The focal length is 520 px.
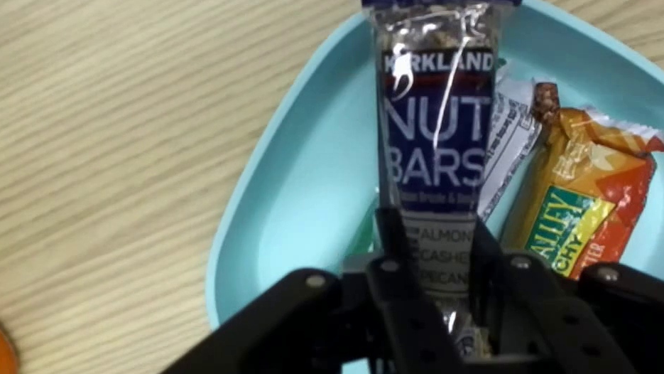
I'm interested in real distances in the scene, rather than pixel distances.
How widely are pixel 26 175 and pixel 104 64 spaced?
5.8 centimetres

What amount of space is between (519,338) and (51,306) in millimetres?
204

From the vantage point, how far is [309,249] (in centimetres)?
23.0

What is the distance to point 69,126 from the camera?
217 millimetres

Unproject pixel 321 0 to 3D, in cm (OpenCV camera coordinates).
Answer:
(-0.4, -7.6, 21.2)

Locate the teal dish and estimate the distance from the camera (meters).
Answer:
[307,172], 0.223 meters

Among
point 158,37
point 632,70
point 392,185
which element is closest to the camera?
point 392,185

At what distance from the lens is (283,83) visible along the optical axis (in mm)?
217

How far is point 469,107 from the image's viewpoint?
0.454 feet

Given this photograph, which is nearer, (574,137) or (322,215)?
(574,137)

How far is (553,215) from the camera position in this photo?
0.199 meters

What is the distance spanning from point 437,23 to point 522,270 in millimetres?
66

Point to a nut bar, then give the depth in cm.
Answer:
(437, 129), 14.1 cm

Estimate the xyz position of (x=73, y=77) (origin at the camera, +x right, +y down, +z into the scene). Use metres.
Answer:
(-0.106, -0.045, 0.213)

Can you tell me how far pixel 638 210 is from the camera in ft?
0.648

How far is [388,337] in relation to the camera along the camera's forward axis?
0.312 ft

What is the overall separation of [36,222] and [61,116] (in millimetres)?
47

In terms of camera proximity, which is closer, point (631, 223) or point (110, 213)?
point (631, 223)

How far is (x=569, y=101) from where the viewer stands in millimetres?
219
